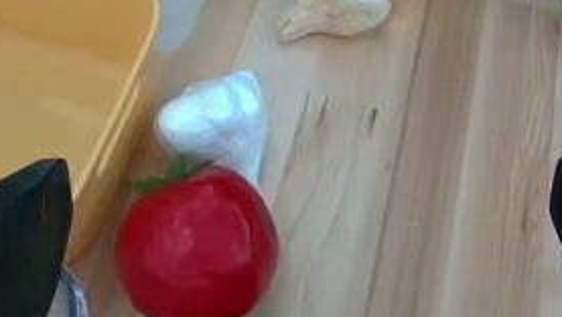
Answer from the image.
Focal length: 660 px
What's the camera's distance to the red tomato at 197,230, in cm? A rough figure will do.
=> 25 centimeters
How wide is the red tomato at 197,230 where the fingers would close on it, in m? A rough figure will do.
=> 0.06 meters
